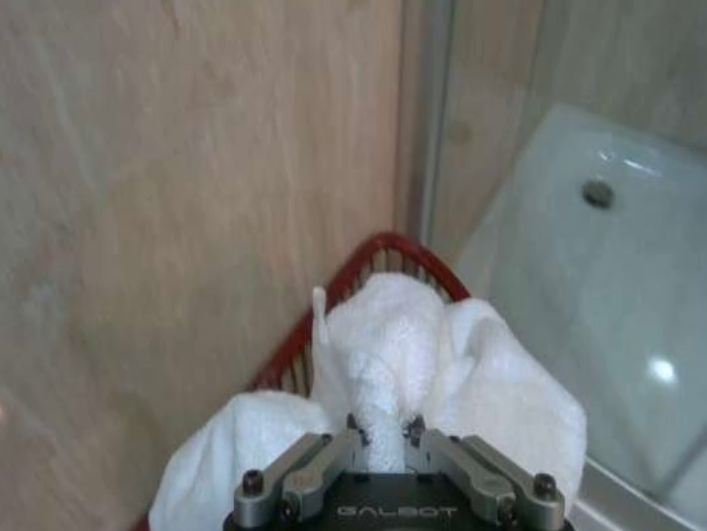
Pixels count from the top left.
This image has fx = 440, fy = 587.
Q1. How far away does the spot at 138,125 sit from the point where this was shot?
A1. 237mm.

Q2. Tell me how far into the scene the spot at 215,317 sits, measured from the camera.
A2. 337mm.

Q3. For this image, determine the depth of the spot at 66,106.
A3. 204mm.

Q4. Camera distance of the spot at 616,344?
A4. 808mm.

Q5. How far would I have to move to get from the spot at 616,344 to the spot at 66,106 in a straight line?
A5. 897mm.

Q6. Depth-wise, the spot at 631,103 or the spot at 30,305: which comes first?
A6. The spot at 30,305.

